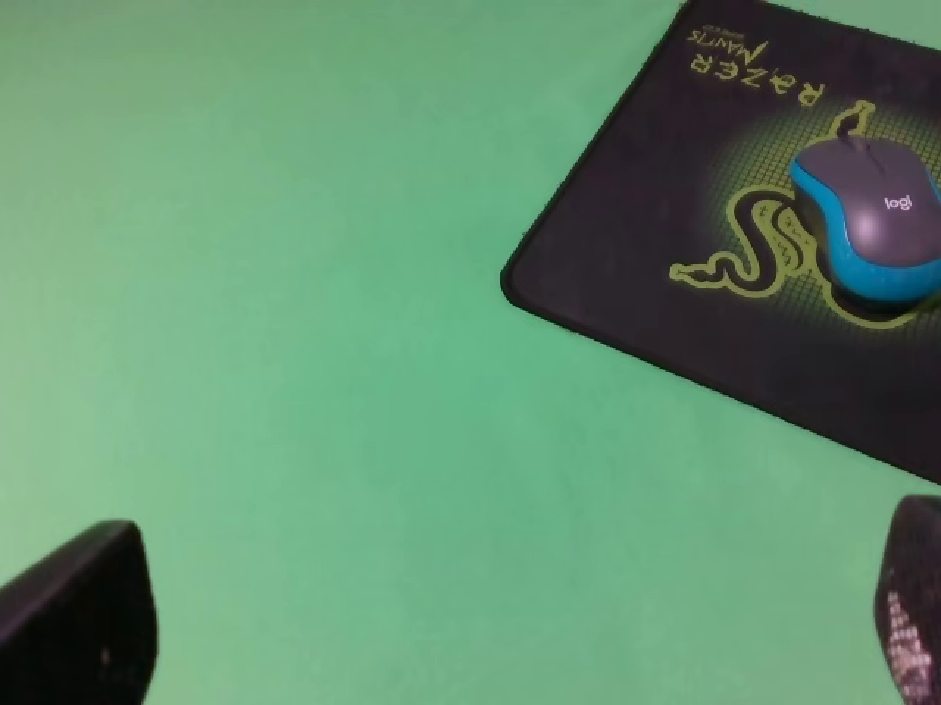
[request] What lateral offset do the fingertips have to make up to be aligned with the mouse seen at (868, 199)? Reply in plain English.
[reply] Roughly 16.9 cm to the right.
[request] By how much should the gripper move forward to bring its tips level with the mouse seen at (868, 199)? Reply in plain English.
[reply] About 28.6 cm along the axis.
